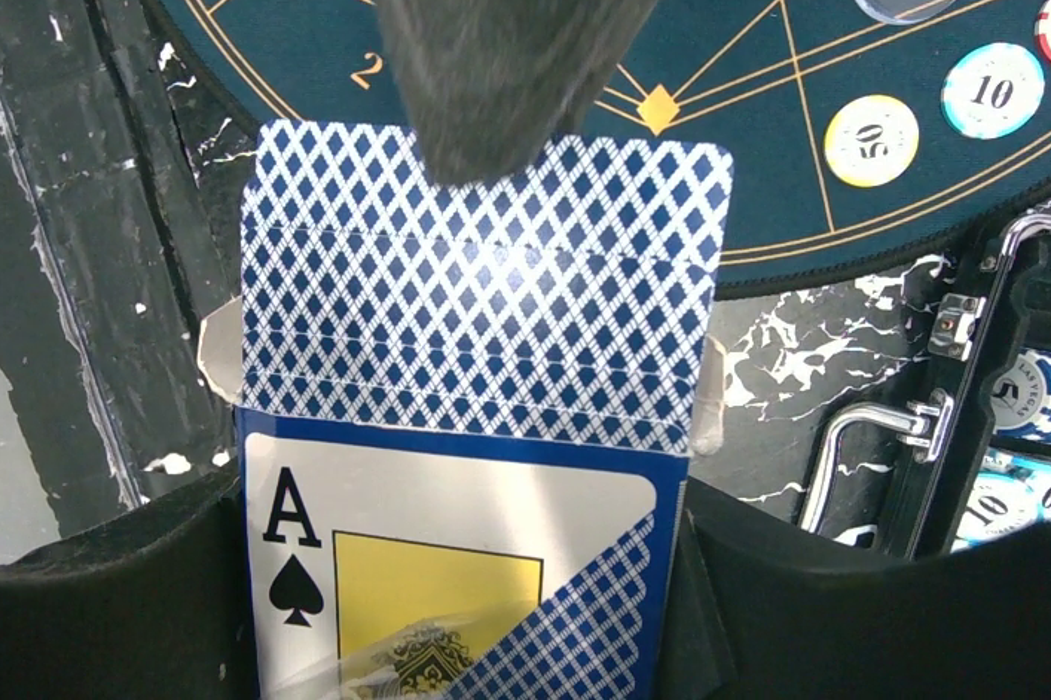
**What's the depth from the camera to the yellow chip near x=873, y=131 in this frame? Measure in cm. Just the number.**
29.2

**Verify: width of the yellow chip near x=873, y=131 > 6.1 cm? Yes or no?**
No.

